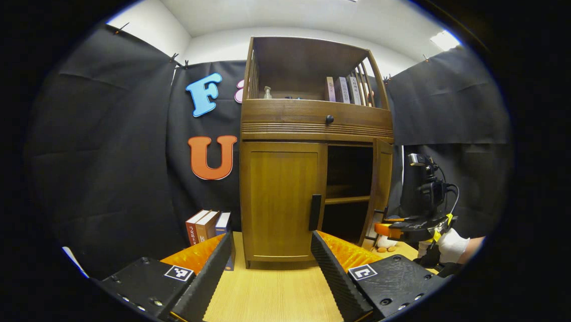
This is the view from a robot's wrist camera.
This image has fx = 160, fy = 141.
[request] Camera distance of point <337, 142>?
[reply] 48.1 cm
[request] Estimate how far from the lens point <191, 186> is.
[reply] 82.5 cm
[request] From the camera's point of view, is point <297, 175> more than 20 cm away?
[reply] yes
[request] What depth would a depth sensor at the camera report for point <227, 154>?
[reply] 87.8 cm
